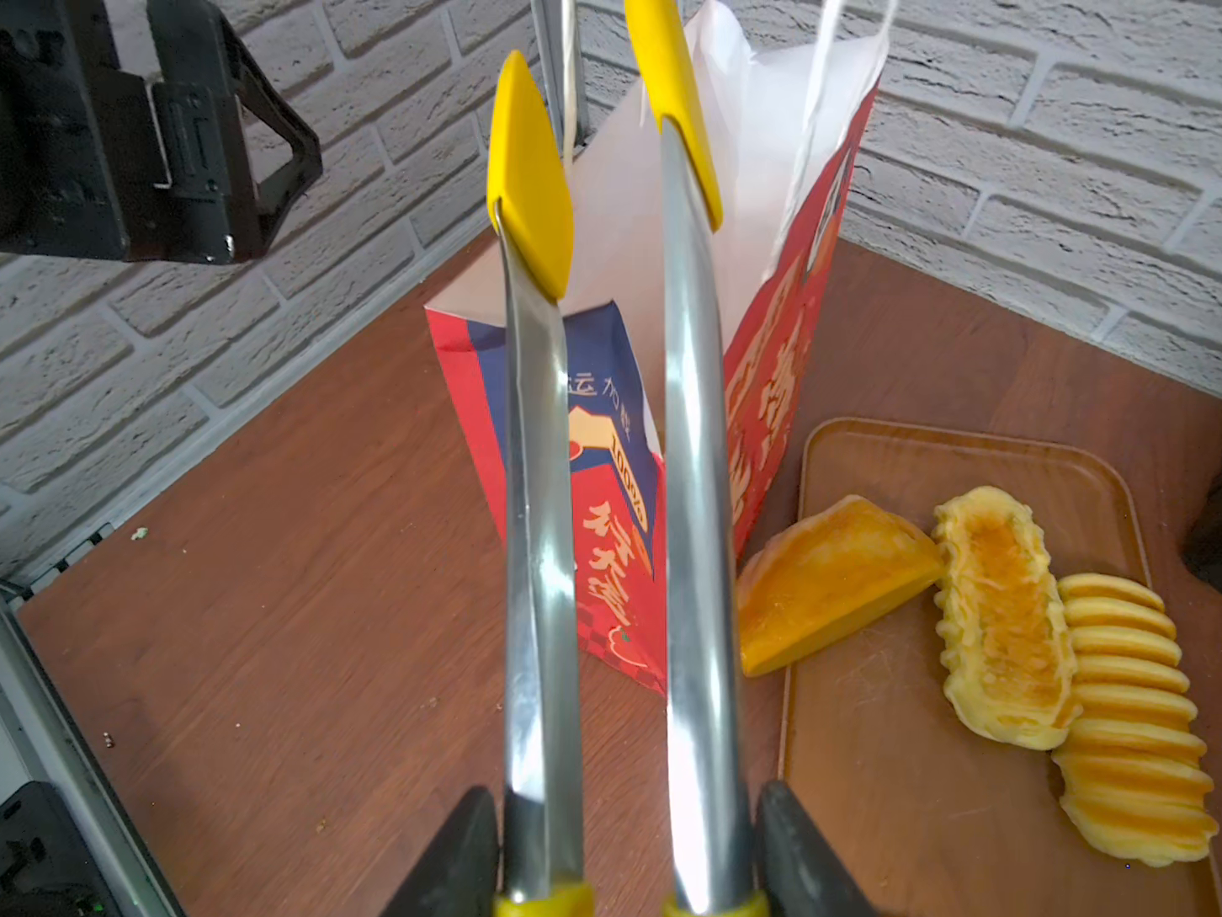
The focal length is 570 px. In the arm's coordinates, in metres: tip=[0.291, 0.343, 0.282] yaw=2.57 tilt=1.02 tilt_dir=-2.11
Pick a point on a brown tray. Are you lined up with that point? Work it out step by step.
Brown tray: at (937, 812)
Spot straight below the gripper: (659, 859)
Error right in the picture: about 0.162 m
Error up in the picture: about 0.023 m
Picture right, in the arm's axes = (cos(yaw), sin(yaw)) = (cos(2.57), sin(2.57)) = (-0.841, 0.541)
Picture up, in the arm's axes = (-sin(yaw), cos(yaw)) = (-0.541, -0.841)
Move = error right * picture right + error up * picture up = 0.162 * (-0.841, 0.541) + 0.023 * (-0.541, -0.841) = (-0.149, 0.068) m
New position = tip + move = (0.291, 0.343) + (-0.149, 0.068) = (0.142, 0.411) m
Distance to move = sqrt((-0.149)^2 + 0.068^2) = 0.164 m
Lined up (within 0.02 m)? 0.164 >= 0.02, so no
